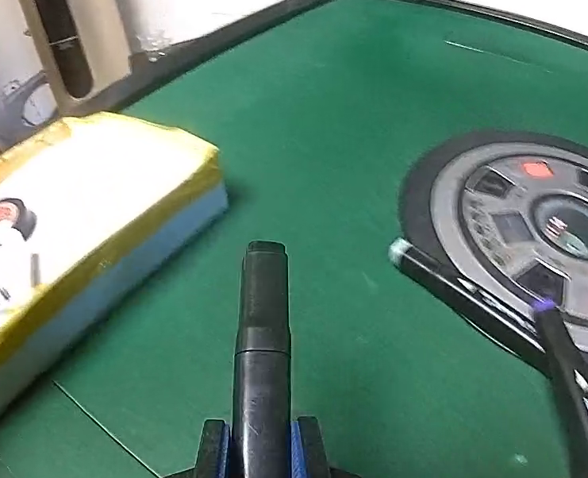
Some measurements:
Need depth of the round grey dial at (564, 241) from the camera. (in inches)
10.6 inches.
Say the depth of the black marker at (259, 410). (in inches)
4.4 inches.
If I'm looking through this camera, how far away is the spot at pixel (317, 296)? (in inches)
9.9 inches.
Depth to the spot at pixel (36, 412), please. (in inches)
8.2 inches.
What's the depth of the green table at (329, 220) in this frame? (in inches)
11.7 inches.
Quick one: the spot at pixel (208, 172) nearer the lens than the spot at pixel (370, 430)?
No.
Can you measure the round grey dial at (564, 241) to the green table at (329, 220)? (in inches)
5.9 inches.
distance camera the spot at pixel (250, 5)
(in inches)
61.9 inches.
